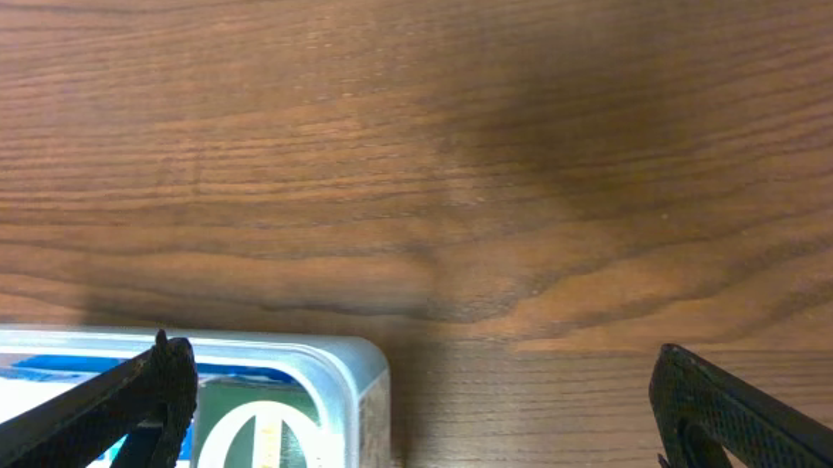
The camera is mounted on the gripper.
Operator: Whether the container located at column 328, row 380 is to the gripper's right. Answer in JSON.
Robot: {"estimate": false}
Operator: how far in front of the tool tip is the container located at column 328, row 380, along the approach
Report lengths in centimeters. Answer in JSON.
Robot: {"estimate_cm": 3.6}
